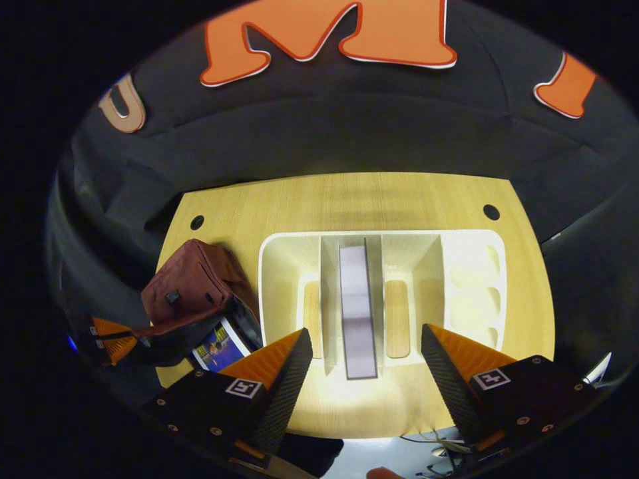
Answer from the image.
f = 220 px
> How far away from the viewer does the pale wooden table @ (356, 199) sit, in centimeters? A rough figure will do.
About 53 centimetres.
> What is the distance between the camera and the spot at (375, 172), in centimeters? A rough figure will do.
About 56 centimetres.
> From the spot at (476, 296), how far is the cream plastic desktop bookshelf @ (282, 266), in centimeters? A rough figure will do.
About 31 centimetres.
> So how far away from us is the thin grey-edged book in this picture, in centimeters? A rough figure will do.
About 21 centimetres.
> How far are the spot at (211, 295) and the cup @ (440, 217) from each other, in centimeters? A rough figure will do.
No cup in view.
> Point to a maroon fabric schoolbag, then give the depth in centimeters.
(186, 287), 39 centimetres
